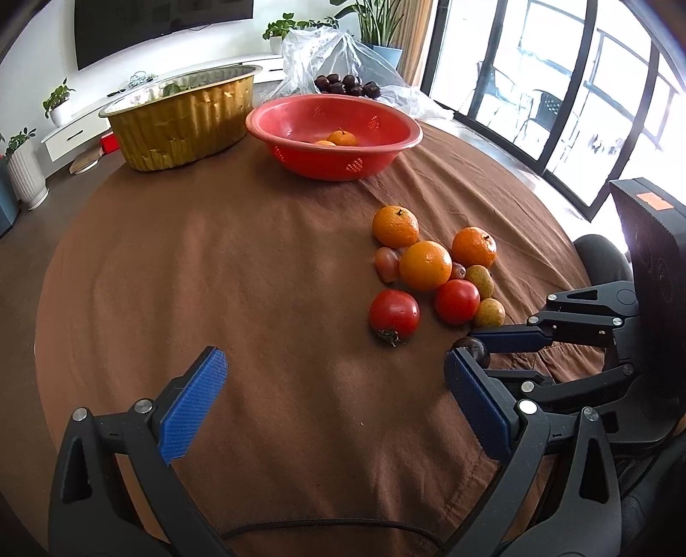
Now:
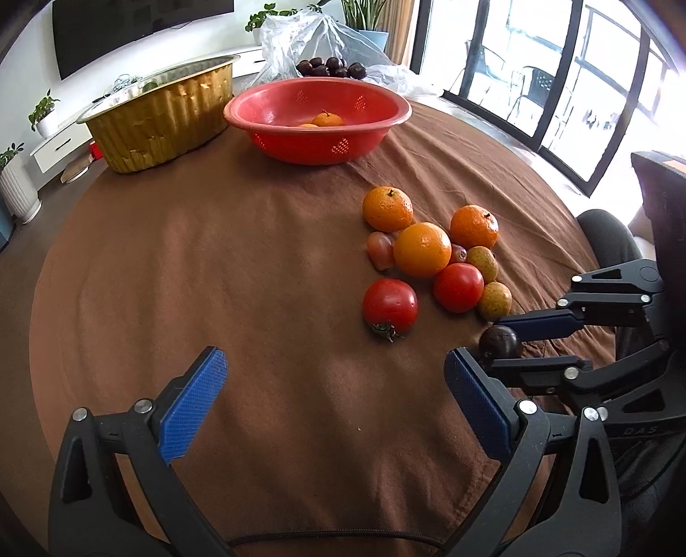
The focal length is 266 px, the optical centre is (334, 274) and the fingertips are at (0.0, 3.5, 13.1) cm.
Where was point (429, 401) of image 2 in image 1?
[427, 402]
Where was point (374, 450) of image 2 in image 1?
[375, 445]
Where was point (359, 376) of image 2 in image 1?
[363, 376]
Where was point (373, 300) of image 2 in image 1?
[379, 308]
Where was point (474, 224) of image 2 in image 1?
[474, 245]
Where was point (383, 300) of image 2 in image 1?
[389, 308]
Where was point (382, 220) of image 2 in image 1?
[390, 236]
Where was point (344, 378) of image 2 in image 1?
[349, 377]
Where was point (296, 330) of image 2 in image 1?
[308, 332]
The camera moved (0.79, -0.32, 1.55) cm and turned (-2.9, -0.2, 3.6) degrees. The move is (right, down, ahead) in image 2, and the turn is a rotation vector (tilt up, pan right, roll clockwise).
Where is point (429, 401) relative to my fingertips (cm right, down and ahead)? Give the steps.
Match in image 1: (427, 402)
Lens distortion: large, but it has little effect on this depth
Without the rotation = (427, 402) rotated by (2.9, 0.2, -3.6) degrees = (433, 380)
Disparity in y = 380 - 401 = -21 px
Pixels from centre = 380 - 274 = 106 px
Depth = (focal length * move down - pixels from centre * move ahead) / disparity = (266 * (-0.32) - 106 * 1.55) / (-21) = (-85.12 - 164.3) / (-21) = -249.42 / (-21) = 11.9 cm
Right of the camera: about 4.9 cm
Down from the camera: about 6.5 cm
Offset = (right, down, depth) - fingertips = (4.9, 6.5, 11.9) - (0.0, 3.5, 13.1) = (4.9, 3.0, -1.2) cm
Between the fingers? no
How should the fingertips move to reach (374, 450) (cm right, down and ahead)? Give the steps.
Match in image 1: (375, 445)
Lens distortion: too large to triangulate
Estimated depth: about 11.2 cm
Right of the camera: about 2.0 cm
Down from the camera: about 8.9 cm
Offset = (right, down, depth) - fingertips = (2.0, 8.9, 11.2) - (0.0, 3.5, 13.1) = (2.0, 5.4, -1.9) cm
Between the fingers? no
